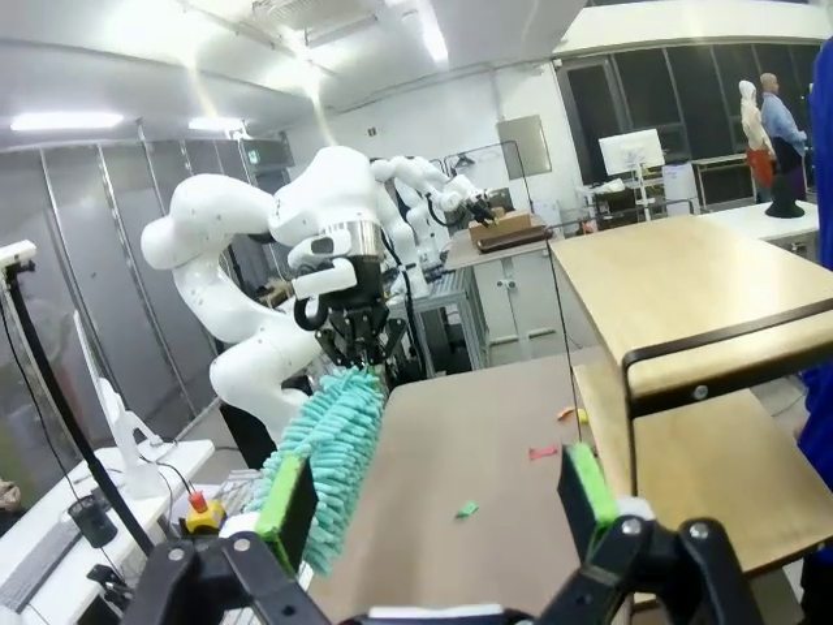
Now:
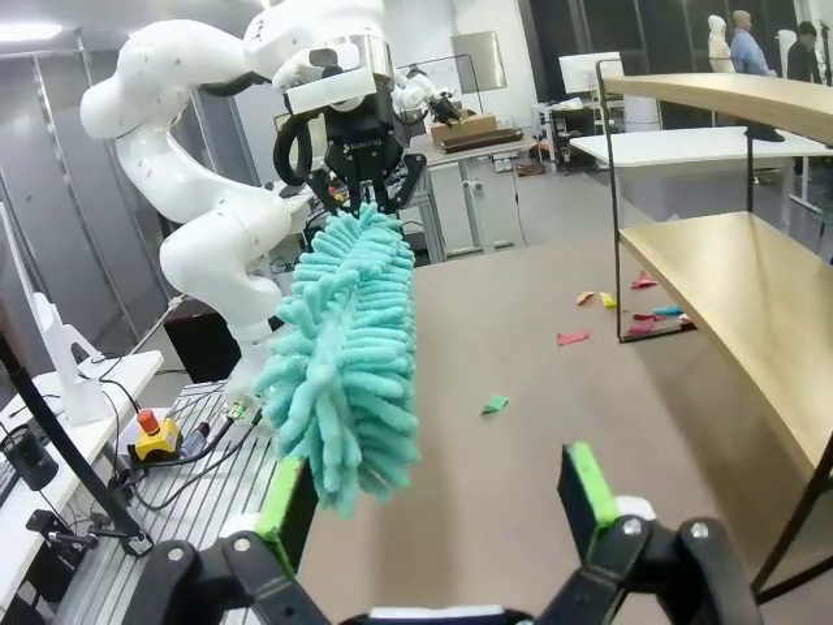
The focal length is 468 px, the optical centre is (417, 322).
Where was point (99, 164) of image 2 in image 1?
hidden
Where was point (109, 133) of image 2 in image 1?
[166, 265]
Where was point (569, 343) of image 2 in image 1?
[539, 457]
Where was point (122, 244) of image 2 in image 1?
[182, 324]
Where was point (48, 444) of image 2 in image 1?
[110, 510]
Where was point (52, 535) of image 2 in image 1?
[109, 585]
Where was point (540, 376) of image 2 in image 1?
[509, 486]
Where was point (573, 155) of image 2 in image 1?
hidden
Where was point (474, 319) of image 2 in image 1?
[468, 432]
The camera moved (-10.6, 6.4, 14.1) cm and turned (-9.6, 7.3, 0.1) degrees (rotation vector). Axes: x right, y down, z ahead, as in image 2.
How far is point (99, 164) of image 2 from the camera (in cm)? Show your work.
Match in image 1: hidden, so can't triangulate
Depth ≈ 299.7 cm
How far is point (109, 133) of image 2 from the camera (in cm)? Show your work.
Match in image 1: (166, 265)
Lens distortion: too large to triangulate
Depth ≈ 62.3 cm
